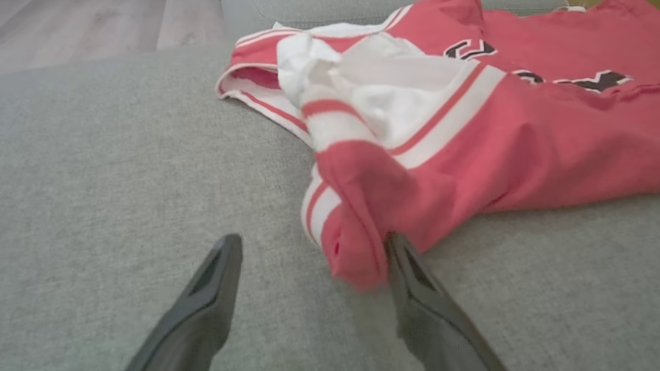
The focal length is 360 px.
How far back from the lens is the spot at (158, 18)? roughly 157.0 centimetres
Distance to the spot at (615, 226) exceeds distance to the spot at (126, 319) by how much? roughly 4.0 centimetres
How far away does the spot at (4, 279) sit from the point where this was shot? roughly 12.1 centimetres
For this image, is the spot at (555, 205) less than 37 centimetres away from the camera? yes
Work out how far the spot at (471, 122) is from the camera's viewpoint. roughly 15.9 centimetres
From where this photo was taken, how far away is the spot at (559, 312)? roughly 12.3 centimetres
